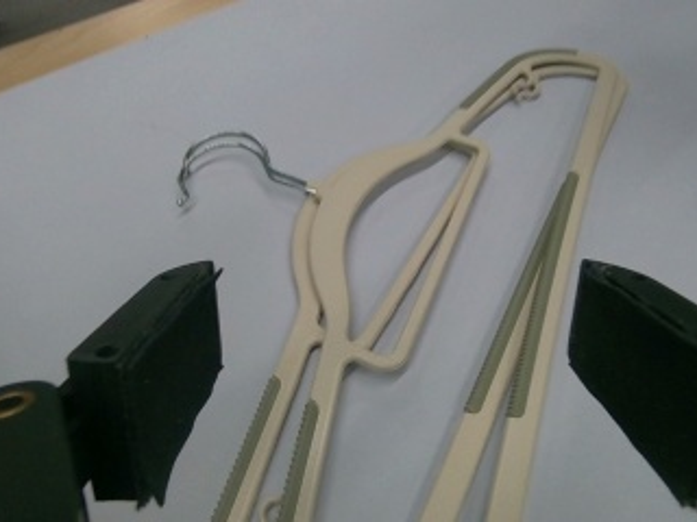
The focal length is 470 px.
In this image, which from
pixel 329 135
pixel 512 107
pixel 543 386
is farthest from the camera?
pixel 512 107

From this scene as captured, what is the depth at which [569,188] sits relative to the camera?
26.3 cm

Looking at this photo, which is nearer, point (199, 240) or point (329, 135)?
point (199, 240)

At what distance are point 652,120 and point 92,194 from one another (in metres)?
0.347

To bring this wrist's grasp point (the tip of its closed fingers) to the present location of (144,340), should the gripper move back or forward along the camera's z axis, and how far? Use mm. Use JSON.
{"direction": "back", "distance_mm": 44}

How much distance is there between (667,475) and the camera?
74 millimetres

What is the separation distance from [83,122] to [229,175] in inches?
4.19

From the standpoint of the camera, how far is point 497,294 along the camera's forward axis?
225 mm

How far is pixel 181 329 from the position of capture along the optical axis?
0.079m

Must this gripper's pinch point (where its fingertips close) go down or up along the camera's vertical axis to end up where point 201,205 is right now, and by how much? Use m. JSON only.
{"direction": "up", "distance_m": 0.037}

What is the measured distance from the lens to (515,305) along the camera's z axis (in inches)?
8.54

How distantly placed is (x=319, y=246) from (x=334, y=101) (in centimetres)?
12.4

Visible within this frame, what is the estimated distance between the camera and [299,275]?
0.738 feet

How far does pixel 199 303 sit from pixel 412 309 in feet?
0.466

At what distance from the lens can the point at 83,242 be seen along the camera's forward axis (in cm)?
23.6

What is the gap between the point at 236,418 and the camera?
0.186 m

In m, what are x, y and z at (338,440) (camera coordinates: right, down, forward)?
(-0.004, 0.070, 0.183)

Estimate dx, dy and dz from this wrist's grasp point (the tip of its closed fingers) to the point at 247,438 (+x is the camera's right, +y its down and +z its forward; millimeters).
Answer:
(-48, 60, 67)

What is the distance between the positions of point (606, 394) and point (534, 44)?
1.136 ft

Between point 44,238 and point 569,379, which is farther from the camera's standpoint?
point 44,238

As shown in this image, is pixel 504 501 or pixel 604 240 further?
pixel 604 240

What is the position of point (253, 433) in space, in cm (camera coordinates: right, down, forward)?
(-3.7, 6.7, 18.1)

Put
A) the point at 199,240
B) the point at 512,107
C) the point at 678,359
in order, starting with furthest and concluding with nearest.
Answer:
1. the point at 512,107
2. the point at 199,240
3. the point at 678,359

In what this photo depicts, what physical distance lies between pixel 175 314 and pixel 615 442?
0.182m

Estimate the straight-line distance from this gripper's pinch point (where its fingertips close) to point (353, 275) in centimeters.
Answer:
11.6

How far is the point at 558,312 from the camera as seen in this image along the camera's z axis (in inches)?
8.65

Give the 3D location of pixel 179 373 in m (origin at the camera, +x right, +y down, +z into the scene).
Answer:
(-0.028, 0.019, 0.078)
